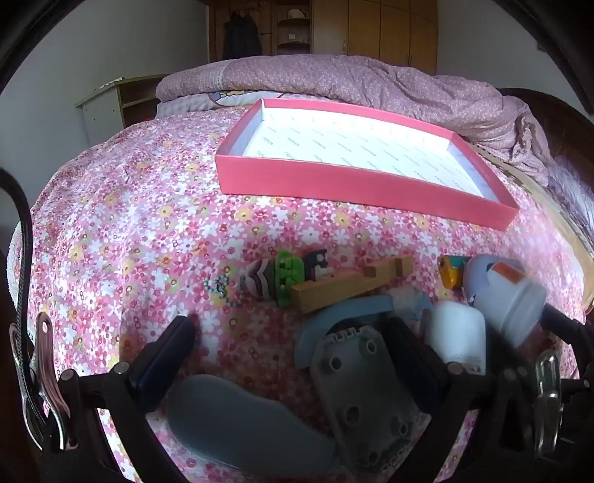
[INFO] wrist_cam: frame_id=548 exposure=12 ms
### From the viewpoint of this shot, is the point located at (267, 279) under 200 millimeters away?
yes

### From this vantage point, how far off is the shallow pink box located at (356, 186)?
148 millimeters

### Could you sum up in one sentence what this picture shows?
A black gripper reaches over a bed with a flowery cover, where a cluster of small mixed objects lies in front of an open, shallow box.

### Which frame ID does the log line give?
The log line gives frame ID 548.

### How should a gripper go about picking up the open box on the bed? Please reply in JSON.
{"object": "open shallow box", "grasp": "pinch one of the upright side walls", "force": "gentle, so the wall does not bend", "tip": "keep it level while lifting"}

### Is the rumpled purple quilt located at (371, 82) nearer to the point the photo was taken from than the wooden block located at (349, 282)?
no

